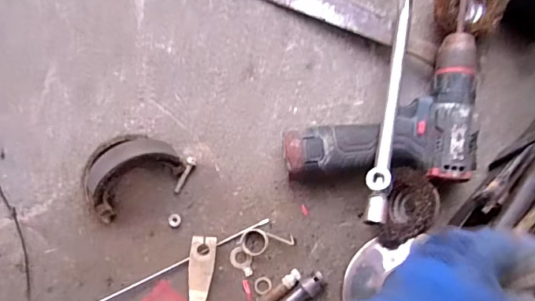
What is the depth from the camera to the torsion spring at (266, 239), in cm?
48.1
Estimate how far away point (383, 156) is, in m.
0.444
